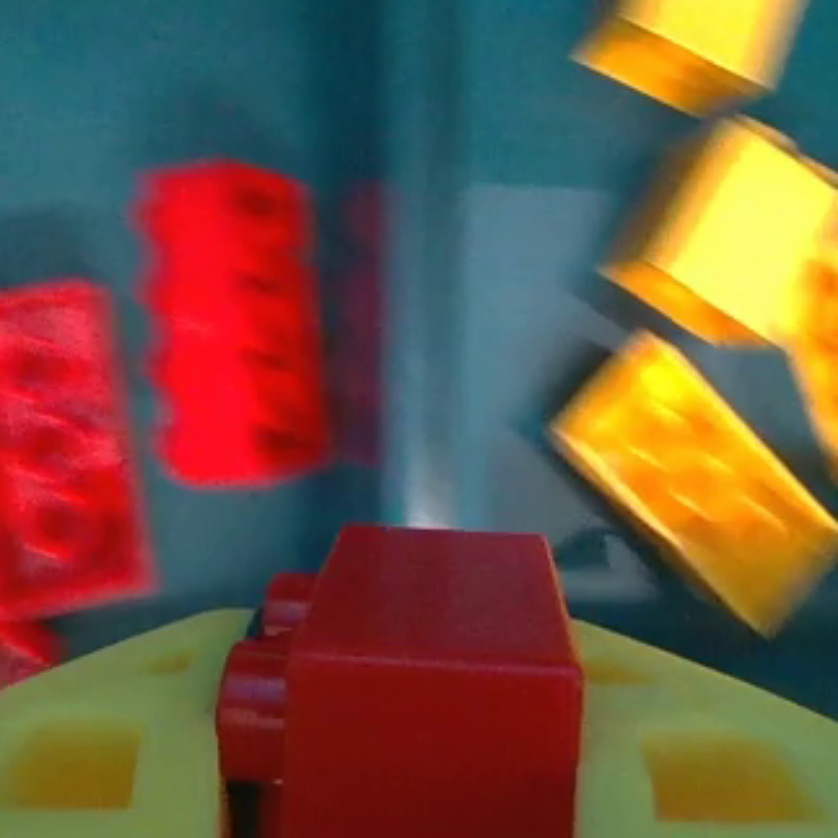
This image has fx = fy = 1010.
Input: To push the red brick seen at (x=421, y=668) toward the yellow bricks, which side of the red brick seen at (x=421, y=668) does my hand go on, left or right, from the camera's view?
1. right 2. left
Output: 2
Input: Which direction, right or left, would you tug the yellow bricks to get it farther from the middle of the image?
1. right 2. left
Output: 1
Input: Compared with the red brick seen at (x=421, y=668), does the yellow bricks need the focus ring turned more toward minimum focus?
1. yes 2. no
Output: 2
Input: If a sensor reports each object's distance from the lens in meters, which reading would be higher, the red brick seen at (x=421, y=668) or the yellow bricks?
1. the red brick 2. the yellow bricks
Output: 2
